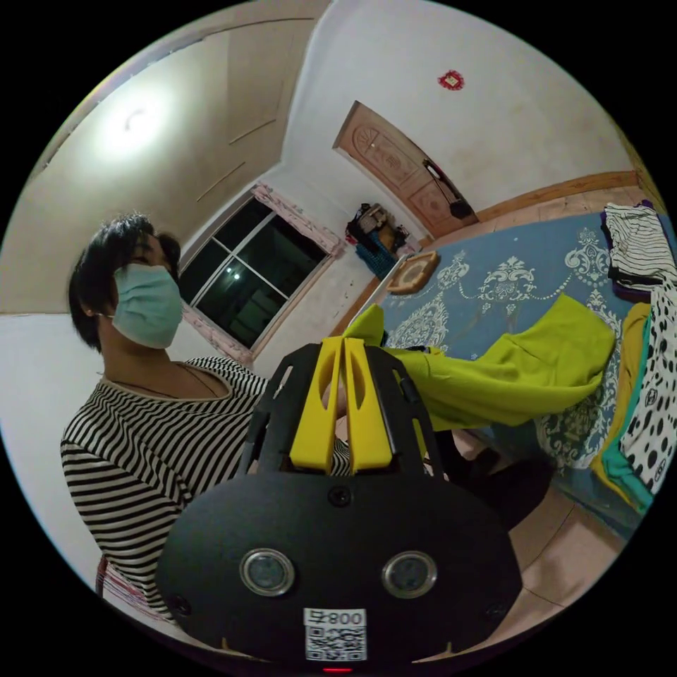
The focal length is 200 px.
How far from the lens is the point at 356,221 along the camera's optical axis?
3.696 m

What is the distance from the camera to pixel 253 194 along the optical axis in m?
3.739

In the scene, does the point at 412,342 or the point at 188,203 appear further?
the point at 188,203

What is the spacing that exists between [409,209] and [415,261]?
2662 mm

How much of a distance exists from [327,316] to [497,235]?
12.521ft

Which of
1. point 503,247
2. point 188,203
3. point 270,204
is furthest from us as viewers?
point 270,204

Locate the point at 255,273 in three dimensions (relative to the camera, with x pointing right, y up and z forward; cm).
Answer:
(-201.3, 168.5, 427.3)

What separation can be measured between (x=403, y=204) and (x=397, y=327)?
132.53 inches

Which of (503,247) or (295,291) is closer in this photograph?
(503,247)

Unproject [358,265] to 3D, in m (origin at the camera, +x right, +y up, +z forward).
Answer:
(0.441, 1.939, 4.590)

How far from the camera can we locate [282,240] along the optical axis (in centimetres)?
429.7

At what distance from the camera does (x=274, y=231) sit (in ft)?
13.809

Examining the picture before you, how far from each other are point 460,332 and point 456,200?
298.7 centimetres

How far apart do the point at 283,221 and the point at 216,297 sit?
244.7cm

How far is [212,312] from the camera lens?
4119mm

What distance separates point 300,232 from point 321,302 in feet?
5.706

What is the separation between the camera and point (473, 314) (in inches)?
33.04

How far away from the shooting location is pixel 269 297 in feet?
14.574

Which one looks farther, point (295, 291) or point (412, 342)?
point (295, 291)

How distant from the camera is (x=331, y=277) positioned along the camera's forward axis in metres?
4.450

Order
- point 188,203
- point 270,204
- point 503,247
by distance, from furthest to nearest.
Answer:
point 270,204 → point 188,203 → point 503,247

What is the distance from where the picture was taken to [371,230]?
3.618 metres

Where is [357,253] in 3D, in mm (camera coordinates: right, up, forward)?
(404, 2214, 4487)
